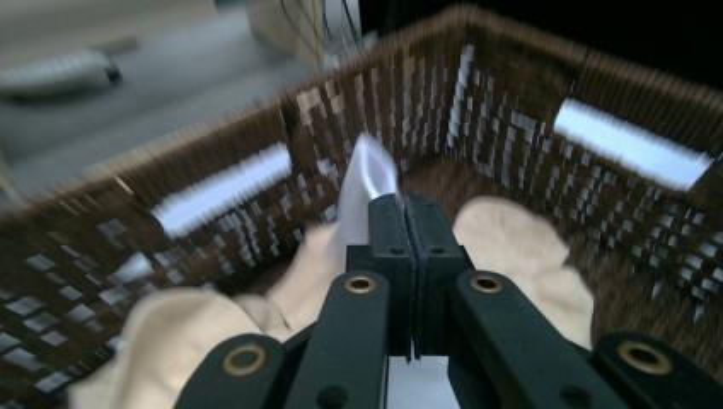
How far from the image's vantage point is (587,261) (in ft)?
0.793

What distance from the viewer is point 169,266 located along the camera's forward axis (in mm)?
192

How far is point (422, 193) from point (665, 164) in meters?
0.150

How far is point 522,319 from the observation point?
0.200 feet

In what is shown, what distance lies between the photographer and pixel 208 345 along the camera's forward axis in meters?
0.193

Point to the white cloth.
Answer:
(367, 174)

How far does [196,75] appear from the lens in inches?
63.54

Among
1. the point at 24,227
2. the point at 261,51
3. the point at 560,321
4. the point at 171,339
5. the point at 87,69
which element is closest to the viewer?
the point at 24,227

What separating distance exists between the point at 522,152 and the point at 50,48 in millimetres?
1311

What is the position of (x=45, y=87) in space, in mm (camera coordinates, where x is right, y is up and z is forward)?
(-1222, 451, 1416)

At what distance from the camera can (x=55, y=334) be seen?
0.560ft

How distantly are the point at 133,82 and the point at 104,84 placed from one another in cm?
11.8

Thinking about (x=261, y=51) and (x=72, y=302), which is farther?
(x=261, y=51)

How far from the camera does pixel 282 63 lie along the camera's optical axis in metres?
1.695

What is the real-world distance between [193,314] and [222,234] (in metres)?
0.045

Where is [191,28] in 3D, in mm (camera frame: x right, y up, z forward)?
(-895, 929, 1932)

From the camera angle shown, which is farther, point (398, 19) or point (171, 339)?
point (398, 19)

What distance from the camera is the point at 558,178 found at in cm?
25.2
